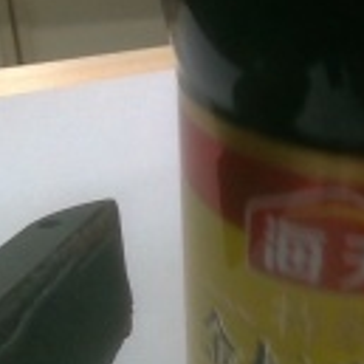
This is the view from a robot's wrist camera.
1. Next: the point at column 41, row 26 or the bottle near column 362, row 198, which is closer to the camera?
bottle near column 362, row 198
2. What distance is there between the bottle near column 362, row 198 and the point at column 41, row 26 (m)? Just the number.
1.542
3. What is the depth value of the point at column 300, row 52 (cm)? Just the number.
7.0
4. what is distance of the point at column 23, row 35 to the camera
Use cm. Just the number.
152.7
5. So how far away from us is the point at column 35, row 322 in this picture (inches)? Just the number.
3.0
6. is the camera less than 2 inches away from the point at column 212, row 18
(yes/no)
no
